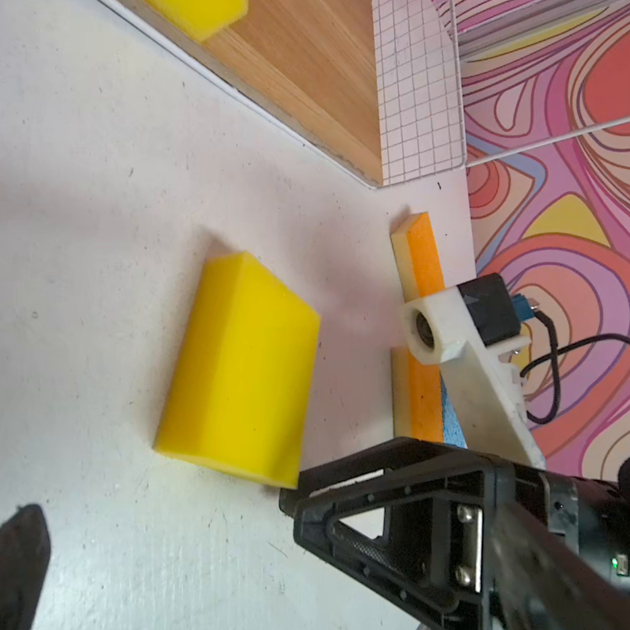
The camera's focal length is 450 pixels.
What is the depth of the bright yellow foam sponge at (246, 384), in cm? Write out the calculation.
True span ≈ 8.4 cm
Edge pixels: (223, 471), (276, 277)
Apparent span = √((276 - 223)² + (471 - 277)²) = 201 px
Distance from the camera = focal length × true span / apparent span = 450 × 8.4 / 201 = 18.8 cm
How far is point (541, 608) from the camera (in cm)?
7.9
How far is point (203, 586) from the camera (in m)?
0.195
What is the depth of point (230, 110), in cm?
24.7
